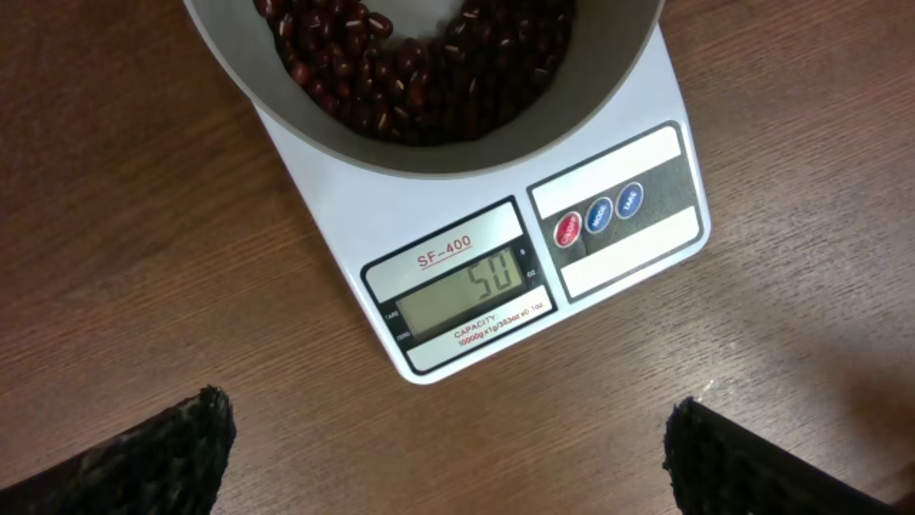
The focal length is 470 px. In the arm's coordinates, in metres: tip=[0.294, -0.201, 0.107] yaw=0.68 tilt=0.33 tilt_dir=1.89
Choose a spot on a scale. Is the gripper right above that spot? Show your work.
Scale: at (478, 256)
Where the gripper would land: (427, 305)
Offset right in the image: about 0.021 m
Offset up in the image: about 0.021 m
Image right, in the arm's axes = (cos(yaw), sin(yaw)) = (cos(0.68), sin(0.68)) = (0.778, 0.629)
Image up, in the arm's axes = (-sin(yaw), cos(yaw)) = (-0.629, 0.778)
Move = offset right * image right + offset up * image up = 0.021 * (0.778, 0.629) + 0.021 * (-0.629, 0.778) = (0.003, 0.030) m
New position = tip + move = (0.294, -0.201) + (0.003, 0.030) = (0.297, -0.171) m
Length of the move = sqrt(0.003^2 + 0.030^2) = 0.030 m
Lined up (within 0.02 m)? 0.030 >= 0.02, so no
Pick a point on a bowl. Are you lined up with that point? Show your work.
Bowl: at (615, 22)
Where the gripper would land: (427, 305)
Offset right in the image: about 0.054 m
Offset up in the image: about 0.097 m
Image right, in the arm's axes = (cos(yaw), sin(yaw)) = (cos(0.68), sin(0.68)) = (0.778, 0.629)
Image up, in the arm's axes = (-sin(yaw), cos(yaw)) = (-0.629, 0.778)
Move = offset right * image right + offset up * image up = 0.054 * (0.778, 0.629) + 0.097 * (-0.629, 0.778) = (-0.019, 0.109) m
New position = tip + move = (0.294, -0.201) + (-0.019, 0.109) = (0.275, -0.092) m
Length of the move = sqrt((-0.019)^2 + 0.109^2) = 0.111 m
Lined up (within 0.02 m)? 0.111 >= 0.02, so no
